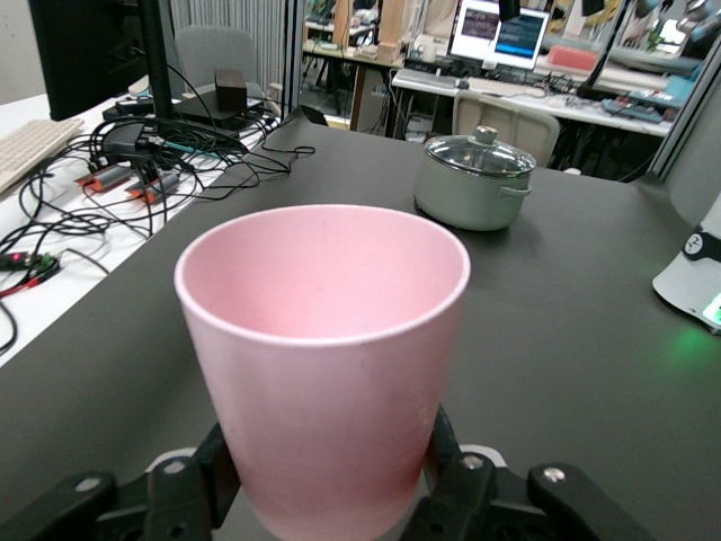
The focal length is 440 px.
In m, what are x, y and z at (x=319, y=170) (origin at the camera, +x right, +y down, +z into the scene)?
(-0.112, -0.263, 1.099)

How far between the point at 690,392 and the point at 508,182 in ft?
1.517

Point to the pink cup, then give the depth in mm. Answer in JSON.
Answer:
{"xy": [325, 361], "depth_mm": 84}

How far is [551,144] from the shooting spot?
1558 millimetres

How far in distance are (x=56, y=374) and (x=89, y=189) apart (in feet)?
1.635

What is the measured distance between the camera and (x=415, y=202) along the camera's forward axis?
1024 mm

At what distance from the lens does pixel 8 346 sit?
1.733 feet

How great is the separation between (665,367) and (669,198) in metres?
0.857

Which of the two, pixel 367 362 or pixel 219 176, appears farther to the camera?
pixel 219 176

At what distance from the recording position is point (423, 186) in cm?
94.9

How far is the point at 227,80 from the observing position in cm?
123.2

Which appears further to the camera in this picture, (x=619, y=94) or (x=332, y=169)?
(x=619, y=94)

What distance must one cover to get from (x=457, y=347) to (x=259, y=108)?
1044 mm

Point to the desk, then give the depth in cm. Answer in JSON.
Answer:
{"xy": [586, 339], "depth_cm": 69.2}

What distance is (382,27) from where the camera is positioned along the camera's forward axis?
2.547 m

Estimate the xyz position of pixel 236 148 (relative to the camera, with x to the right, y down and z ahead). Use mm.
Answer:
(-325, -323, 1106)

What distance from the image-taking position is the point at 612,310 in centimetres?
76.9

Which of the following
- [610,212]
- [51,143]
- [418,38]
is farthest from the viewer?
[418,38]

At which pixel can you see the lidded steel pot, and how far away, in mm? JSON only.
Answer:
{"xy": [475, 182], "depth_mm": 857}

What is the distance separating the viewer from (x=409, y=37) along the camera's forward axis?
8.976ft
